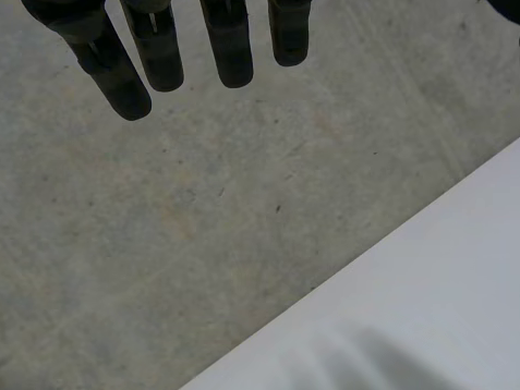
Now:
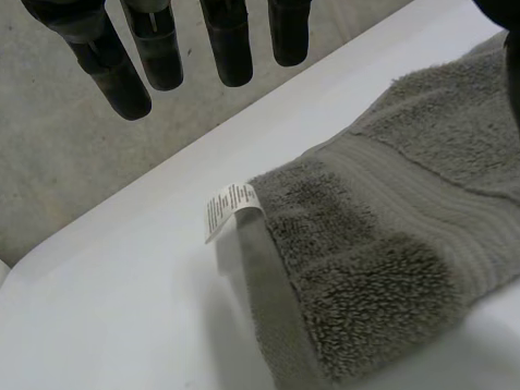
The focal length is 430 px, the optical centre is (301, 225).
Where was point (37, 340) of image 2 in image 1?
out of view
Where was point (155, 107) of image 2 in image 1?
[240, 273]
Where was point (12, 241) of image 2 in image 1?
out of view
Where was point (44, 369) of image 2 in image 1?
out of view
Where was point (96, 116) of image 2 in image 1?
[173, 288]
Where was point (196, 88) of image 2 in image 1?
[287, 248]
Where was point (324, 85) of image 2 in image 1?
[450, 238]
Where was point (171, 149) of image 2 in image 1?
[258, 322]
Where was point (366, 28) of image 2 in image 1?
[482, 162]
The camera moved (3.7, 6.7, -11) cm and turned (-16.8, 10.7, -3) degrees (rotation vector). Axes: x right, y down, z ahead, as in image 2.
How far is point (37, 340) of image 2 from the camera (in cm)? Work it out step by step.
In image 1: out of view, so can't triangulate
Depth ≈ 33.1 cm
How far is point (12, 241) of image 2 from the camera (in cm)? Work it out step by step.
In image 1: out of view, so can't triangulate
Depth ≈ 56.3 cm
